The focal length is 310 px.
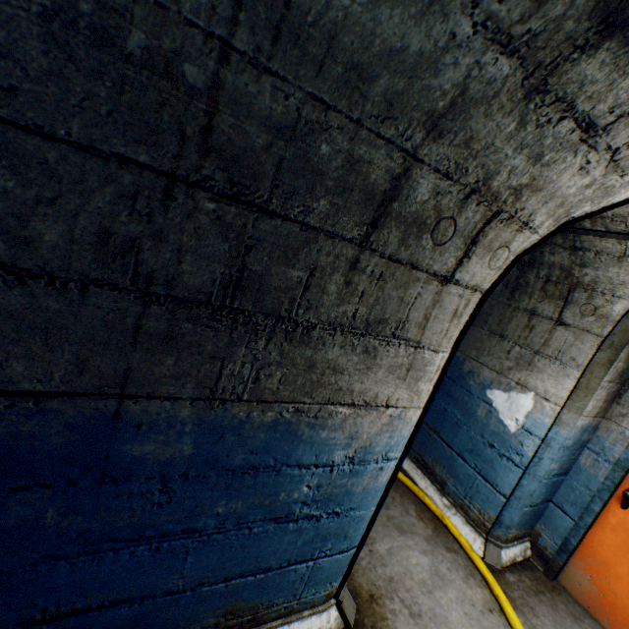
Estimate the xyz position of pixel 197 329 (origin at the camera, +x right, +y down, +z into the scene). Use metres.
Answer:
(-0.37, 0.05, 1.00)

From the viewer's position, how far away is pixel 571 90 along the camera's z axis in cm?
90

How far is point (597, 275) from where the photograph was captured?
2.49 m

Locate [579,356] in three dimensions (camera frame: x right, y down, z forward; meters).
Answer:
(2.21, 0.35, 2.63)

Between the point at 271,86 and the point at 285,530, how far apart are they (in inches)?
70.6

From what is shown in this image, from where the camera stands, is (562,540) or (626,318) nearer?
(626,318)

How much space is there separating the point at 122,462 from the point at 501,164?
1647 millimetres

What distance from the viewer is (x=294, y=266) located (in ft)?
3.48

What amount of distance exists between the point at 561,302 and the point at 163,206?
10.6 ft

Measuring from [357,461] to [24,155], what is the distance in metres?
1.65

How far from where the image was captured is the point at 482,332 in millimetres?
3381

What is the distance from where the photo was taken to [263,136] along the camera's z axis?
839 millimetres

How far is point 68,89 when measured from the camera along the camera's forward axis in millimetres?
664

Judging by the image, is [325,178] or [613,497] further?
[613,497]

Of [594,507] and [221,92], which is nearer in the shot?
[221,92]

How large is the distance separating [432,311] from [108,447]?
4.41 ft

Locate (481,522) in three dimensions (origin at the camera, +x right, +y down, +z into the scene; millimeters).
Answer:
(1613, 2013, 3045)

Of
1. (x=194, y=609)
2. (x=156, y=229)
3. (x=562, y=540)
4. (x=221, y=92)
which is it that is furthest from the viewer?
(x=562, y=540)

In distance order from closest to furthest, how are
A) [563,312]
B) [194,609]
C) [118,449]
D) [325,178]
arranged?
1. [325,178]
2. [118,449]
3. [194,609]
4. [563,312]

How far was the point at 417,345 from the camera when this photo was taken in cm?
147

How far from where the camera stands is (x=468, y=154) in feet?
3.41

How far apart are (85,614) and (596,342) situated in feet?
11.7

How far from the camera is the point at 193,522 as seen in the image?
4.20 feet
